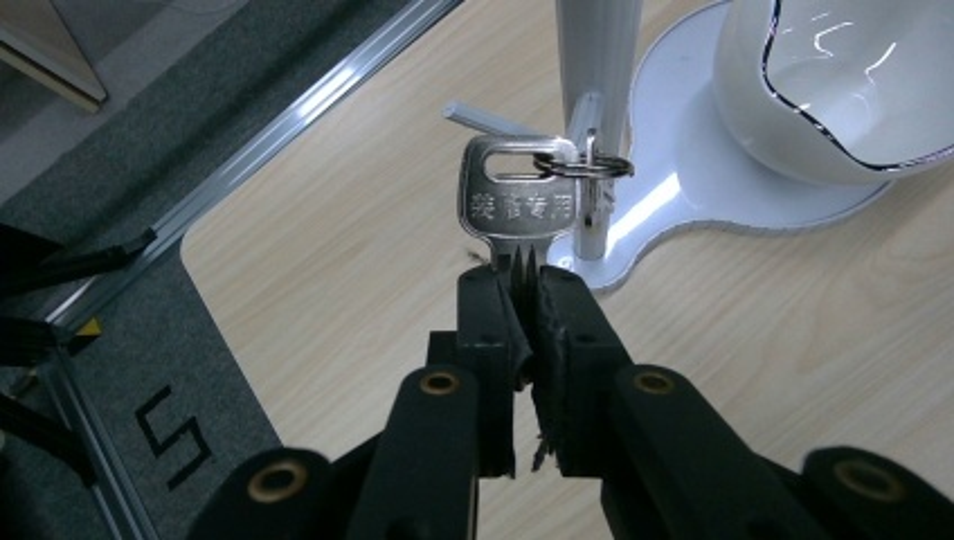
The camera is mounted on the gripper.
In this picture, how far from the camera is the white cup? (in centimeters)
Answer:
About 30.3 centimetres from the camera.
